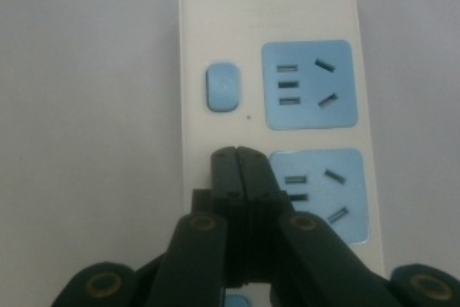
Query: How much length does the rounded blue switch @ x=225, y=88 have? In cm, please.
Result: 1.9 cm, roughly.
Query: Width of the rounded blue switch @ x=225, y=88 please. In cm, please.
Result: 1.2 cm or so.
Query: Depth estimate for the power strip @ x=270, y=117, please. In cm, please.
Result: 11.5 cm or so.
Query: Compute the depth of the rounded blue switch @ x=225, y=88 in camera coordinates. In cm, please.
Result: It's roughly 11.6 cm from the lens.
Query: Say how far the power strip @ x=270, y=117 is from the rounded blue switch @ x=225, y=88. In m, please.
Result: Close to 0.020 m.
